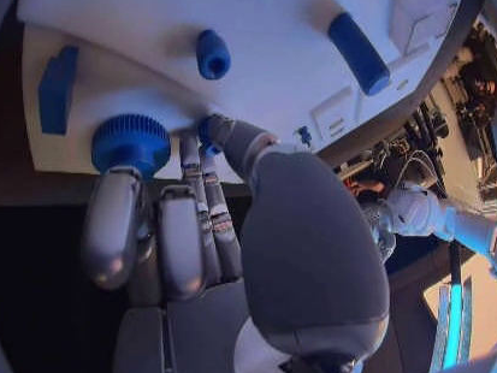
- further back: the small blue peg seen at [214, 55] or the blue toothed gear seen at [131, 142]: The blue toothed gear.
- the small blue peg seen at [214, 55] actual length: 0.7 in.
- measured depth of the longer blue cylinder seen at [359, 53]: 2.3 in.
